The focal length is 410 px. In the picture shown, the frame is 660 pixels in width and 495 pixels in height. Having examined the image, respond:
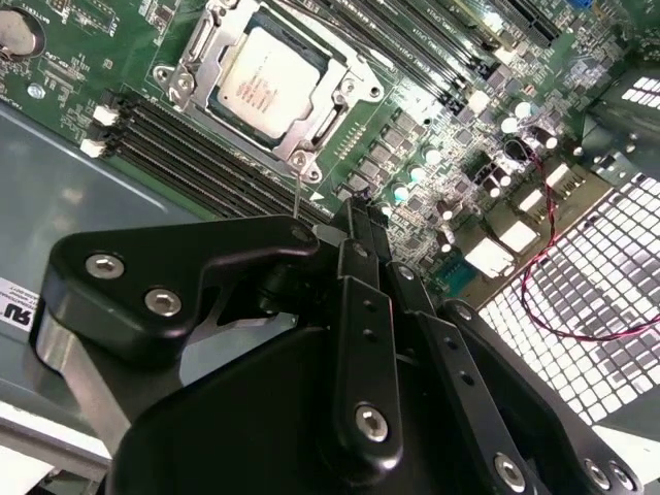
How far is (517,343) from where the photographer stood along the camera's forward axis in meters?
0.196

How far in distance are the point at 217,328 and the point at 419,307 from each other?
5.3 cm

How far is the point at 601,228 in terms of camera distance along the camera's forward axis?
19.0cm

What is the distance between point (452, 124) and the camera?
0.217 meters

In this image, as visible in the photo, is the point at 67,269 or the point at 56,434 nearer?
the point at 67,269

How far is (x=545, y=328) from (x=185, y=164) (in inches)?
8.02

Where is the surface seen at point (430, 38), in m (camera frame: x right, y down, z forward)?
(0.049, -0.099, 0.194)

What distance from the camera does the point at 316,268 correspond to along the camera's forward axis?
0.368 feet

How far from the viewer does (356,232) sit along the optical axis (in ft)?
0.465

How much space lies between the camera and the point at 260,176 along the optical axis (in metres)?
0.232

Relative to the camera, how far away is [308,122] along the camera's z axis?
21.2 centimetres

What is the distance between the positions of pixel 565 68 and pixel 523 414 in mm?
182

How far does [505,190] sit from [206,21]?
179 mm

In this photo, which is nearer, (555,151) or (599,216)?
(599,216)

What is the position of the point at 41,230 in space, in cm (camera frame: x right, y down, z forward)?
(-12.6, -0.7, 17.7)

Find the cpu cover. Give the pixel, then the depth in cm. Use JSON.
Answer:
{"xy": [337, 117], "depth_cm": 21.2}

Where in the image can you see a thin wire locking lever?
[298, 194]

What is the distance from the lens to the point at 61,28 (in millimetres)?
199

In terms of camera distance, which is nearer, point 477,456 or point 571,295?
point 477,456
